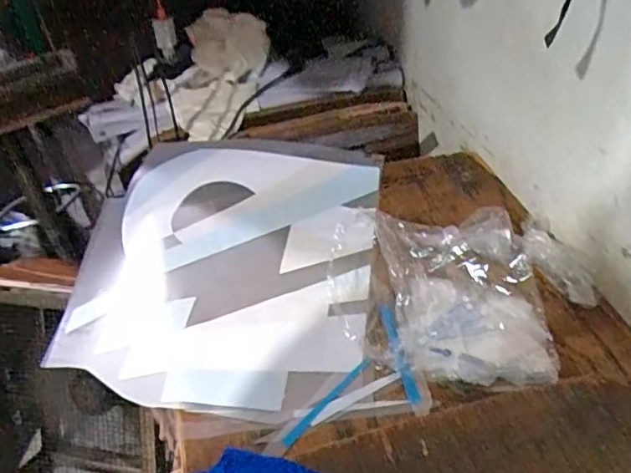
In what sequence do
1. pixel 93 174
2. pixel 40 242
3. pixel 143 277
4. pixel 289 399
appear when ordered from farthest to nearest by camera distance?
pixel 93 174
pixel 40 242
pixel 143 277
pixel 289 399

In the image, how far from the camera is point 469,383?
0.695 metres

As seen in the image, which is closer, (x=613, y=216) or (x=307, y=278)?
(x=613, y=216)

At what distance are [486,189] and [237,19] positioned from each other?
68.7 centimetres

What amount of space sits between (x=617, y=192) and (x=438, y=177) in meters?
0.345

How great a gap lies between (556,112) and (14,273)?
1.179m

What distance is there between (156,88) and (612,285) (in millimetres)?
1007

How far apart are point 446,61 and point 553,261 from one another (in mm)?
483

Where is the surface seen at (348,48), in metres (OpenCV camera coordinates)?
(0.083, -0.473, 1.390)

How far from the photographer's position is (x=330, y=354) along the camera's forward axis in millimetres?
740

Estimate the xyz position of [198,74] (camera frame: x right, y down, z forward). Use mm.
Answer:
(-281, -389, 1328)

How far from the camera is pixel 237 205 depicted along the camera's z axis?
3.242ft

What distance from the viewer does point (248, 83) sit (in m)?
1.340

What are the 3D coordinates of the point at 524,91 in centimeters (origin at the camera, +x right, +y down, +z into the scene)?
(33.8, -23.5, 89.4)

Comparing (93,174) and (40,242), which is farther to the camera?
(93,174)

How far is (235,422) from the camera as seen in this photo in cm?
67.8

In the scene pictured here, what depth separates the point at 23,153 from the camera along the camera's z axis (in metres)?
1.885

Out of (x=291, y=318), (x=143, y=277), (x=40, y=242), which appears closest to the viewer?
(x=291, y=318)

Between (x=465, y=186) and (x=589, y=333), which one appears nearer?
(x=589, y=333)

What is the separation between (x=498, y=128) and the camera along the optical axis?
3.377 feet

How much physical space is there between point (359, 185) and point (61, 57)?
969mm

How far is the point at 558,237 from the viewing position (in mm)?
872

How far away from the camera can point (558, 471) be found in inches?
22.71
